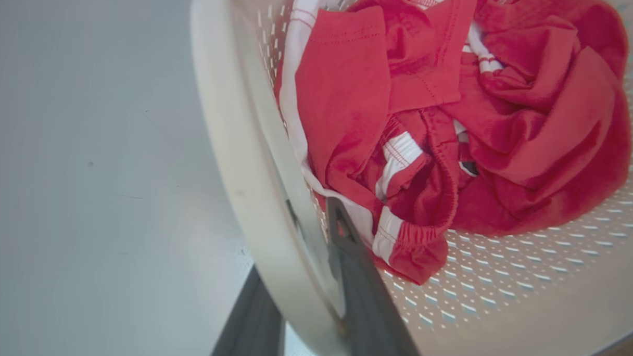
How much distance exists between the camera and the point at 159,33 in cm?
19.3

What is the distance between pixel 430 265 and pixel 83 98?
0.28m

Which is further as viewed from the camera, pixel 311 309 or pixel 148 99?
pixel 148 99

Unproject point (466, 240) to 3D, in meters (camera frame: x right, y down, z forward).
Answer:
(0.125, 0.052, 0.210)

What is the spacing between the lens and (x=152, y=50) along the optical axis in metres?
0.19

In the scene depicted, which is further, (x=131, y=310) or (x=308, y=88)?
(x=131, y=310)

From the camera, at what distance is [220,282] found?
0.21 m

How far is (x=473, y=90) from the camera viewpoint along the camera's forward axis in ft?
0.65

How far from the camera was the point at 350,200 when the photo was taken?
0.654 ft

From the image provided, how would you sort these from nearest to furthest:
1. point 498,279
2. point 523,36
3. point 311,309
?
point 311,309 → point 498,279 → point 523,36

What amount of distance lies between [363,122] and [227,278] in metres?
0.17

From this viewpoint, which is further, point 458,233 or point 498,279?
point 458,233

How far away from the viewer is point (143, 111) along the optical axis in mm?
193

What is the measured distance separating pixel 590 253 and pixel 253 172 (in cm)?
22.0

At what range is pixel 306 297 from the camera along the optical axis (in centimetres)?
6.3

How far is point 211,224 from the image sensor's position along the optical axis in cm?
20.5

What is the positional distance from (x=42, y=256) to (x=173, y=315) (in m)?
0.11

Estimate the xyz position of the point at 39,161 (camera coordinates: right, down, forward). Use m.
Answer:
(-0.204, -0.012, 0.184)

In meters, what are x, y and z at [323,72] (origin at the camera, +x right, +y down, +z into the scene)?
(0.005, -0.068, 0.168)

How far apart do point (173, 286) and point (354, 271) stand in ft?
0.63

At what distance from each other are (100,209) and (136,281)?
6.3 centimetres

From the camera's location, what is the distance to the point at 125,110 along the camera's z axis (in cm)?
19.1

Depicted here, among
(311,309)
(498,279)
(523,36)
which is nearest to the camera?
(311,309)
